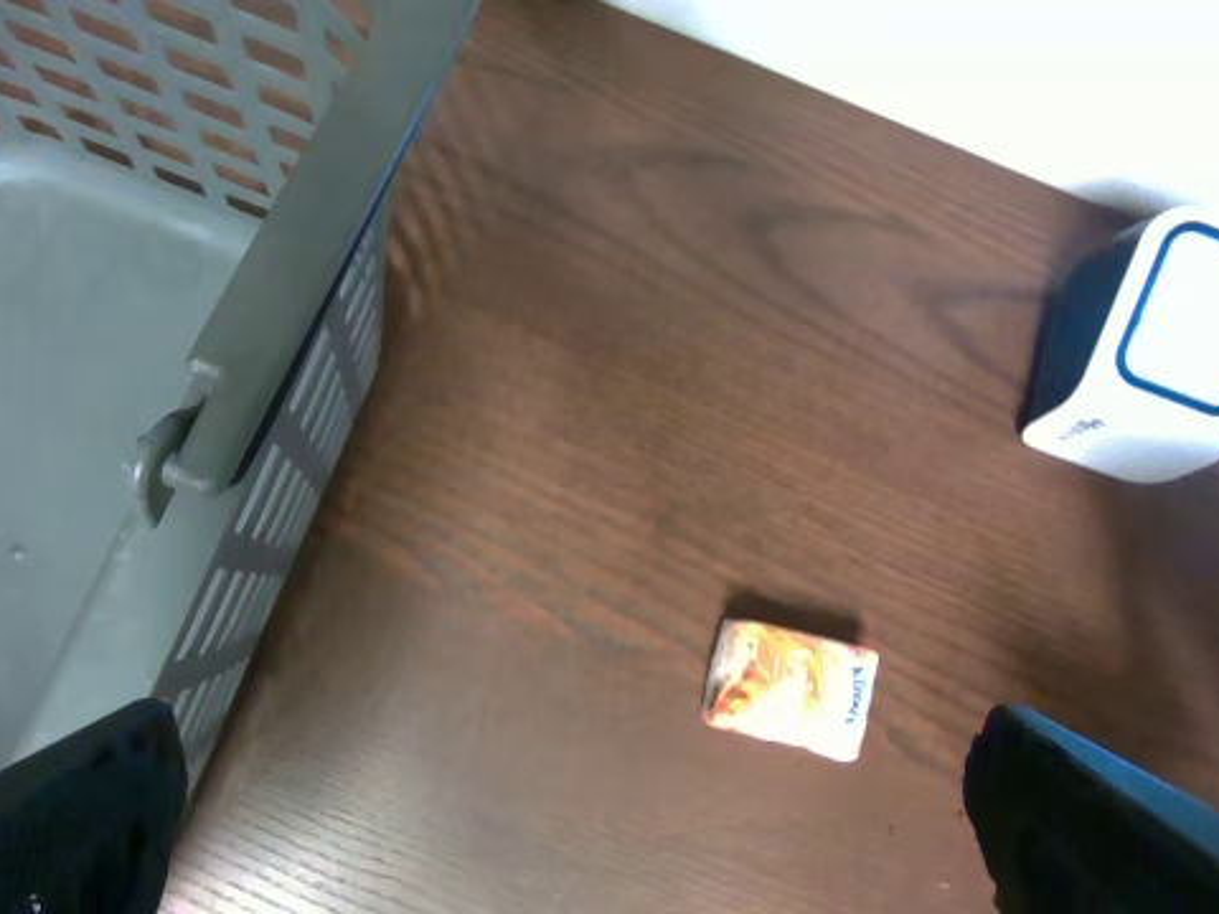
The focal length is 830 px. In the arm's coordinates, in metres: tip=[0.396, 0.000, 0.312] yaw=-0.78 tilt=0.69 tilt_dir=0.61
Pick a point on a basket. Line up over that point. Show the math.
Basket: at (69, 224)
Going straight down, the gripper lands at: (473, 670)
Error right in the picture ≈ -0.207 m
Error up in the picture ≈ 0.214 m
Picture right, in the arm's axes = (cos(yaw), sin(yaw)) = (cos(-0.78), sin(-0.78)) = (0.711, -0.703)
Picture up, in the arm's axes = (-sin(yaw), cos(yaw)) = (0.703, 0.711)
Move = error right * picture right + error up * picture up = -0.207 * (0.711, -0.703) + 0.214 * (0.703, 0.711) = (0.003, 0.298) m
New position = tip + move = (0.396, 0.000) + (0.003, 0.298) = (0.399, 0.298) m
Distance to move = sqrt(0.003^2 + 0.298^2) = 0.298 m
Lined up before the move (within 0.02 m)? 0.298 >= 0.02, so no
